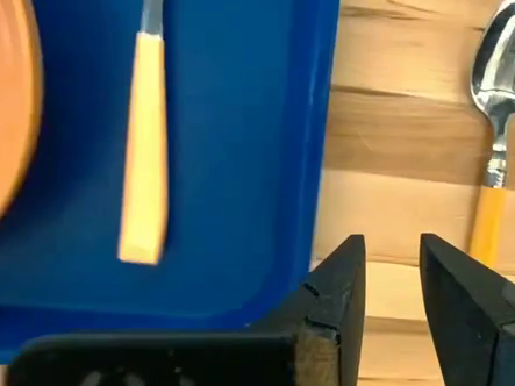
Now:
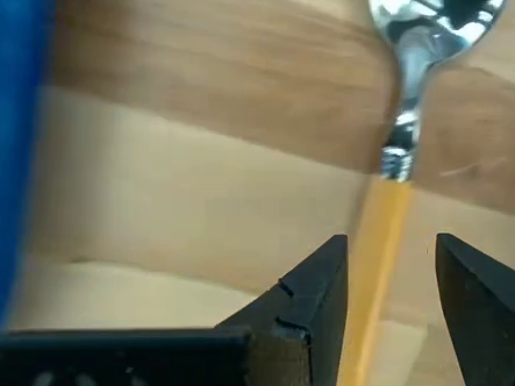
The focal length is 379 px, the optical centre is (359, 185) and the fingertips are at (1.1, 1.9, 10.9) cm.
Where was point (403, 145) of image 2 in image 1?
[498, 166]
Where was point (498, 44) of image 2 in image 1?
out of view
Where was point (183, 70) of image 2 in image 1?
[372, 146]
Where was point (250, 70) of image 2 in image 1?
[407, 139]
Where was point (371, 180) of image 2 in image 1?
[480, 189]
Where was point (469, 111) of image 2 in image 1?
out of view
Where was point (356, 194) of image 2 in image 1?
[472, 198]
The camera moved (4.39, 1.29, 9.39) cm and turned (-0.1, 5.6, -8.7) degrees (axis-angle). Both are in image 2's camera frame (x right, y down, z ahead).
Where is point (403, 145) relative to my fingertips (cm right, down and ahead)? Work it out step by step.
In image 1: (498, 166)
Lens distortion: small
Without the rotation = (498, 166) rotated by (0.1, -5.6, 8.7) degrees = (459, 184)
Shift in x = 459 - 403 = 56 px
Pixels from centre = 459 - 359 = 100 px
Depth = (focal length * move right - pixels from centre * move ahead) / shift = (379 * 4.39 - 100 * 9.39) / 56 = (1663.81 - 939) / 56 = 724.81 / 56 = 12.9 cm
Right of the camera = (x - centre x) * depth / focal length = (403 - 359) * 12.9 / 379 = 1.5 cm
Down from the camera = (y - centre y) * depth / focal length = (145 - 185) * 12.9 / 379 = -1.4 cm
From the fingertips = (right, down, depth) - fingertips = (1.5, -1.4, 12.9) - (1.1, 1.9, 10.9) = (0.4, -3.3, 2.0) cm
Between the fingers? no
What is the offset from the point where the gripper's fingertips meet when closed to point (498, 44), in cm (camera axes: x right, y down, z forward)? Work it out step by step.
In image 1: out of view, so can't triangulate
Estimated depth ~ 12.7 cm
Right of the camera = (x - centre x) * depth / focal length = (498 - 359) * 12.7 / 379 = 4.7 cm
Down from the camera = (y - centre y) * depth / focal length = (44 - 185) * 12.7 / 379 = -4.7 cm
From the fingertips = (right, down, depth) - fingertips = (4.7, -4.7, 12.7) - (1.1, 1.9, 10.9) = (3.6, -6.6, 1.8) cm
Between the fingers? no
